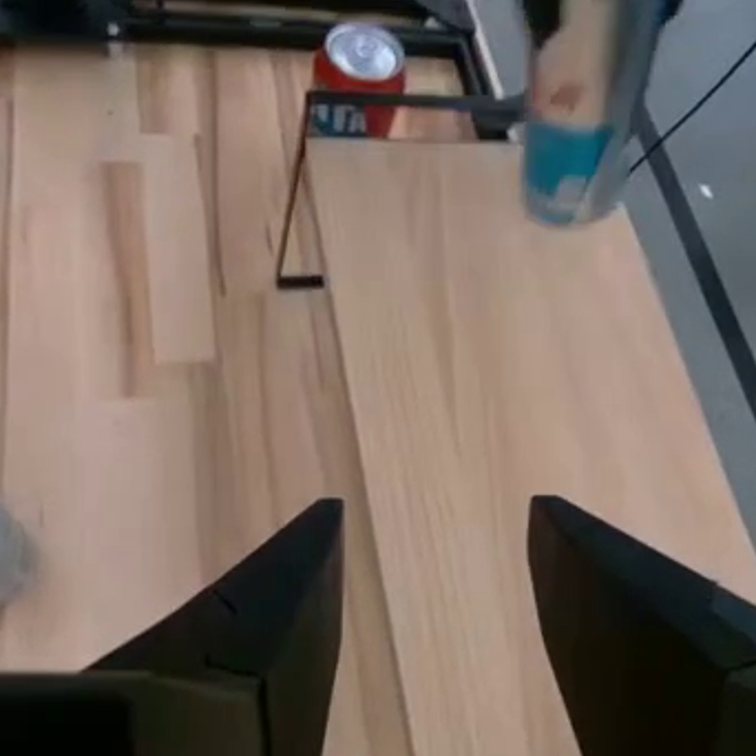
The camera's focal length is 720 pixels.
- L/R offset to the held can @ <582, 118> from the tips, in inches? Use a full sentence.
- Taken left-right from the claw, the held can @ <582, 118> is located 3.2 in right.
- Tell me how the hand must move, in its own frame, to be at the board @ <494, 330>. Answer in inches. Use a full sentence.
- Move the gripper 2.0 in right, 1.7 in down and 11.0 in forward.
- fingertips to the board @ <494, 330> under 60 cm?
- Yes
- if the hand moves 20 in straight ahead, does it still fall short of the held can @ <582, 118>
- No
